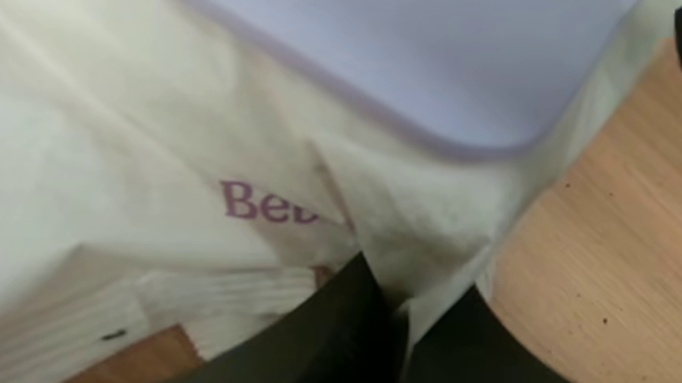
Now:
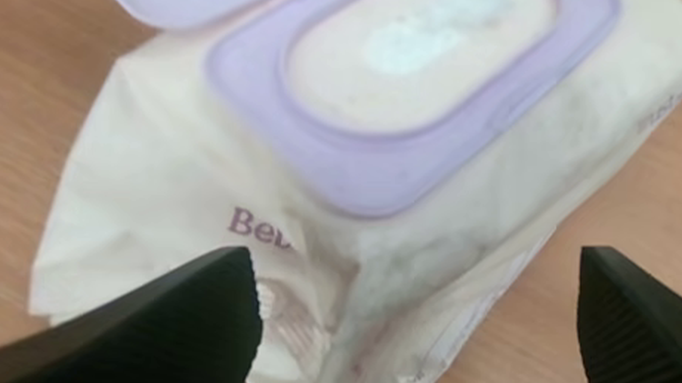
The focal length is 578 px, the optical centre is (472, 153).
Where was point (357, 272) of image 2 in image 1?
moved
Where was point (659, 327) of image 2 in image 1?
on the gripper
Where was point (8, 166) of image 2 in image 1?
out of view
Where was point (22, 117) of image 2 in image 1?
out of view
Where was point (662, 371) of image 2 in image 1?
on the gripper
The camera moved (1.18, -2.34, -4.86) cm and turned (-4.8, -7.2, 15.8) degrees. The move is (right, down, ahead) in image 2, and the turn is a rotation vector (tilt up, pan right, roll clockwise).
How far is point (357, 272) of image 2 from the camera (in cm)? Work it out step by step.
Match in image 1: it moved, so can't triangulate
Estimated depth: about 11.6 cm
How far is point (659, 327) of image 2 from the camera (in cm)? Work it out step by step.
Match in image 1: it moves with the camera, so can't triangulate
Estimated depth: about 7.5 cm
